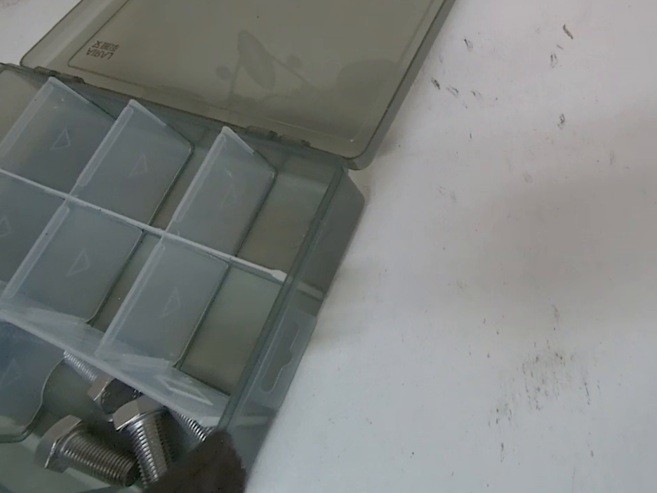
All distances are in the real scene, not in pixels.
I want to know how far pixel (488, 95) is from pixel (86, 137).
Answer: 29.2 centimetres
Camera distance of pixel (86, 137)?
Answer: 40.3 centimetres
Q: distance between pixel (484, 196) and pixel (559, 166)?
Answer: 4.9 centimetres
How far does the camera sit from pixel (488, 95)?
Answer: 29.5 centimetres
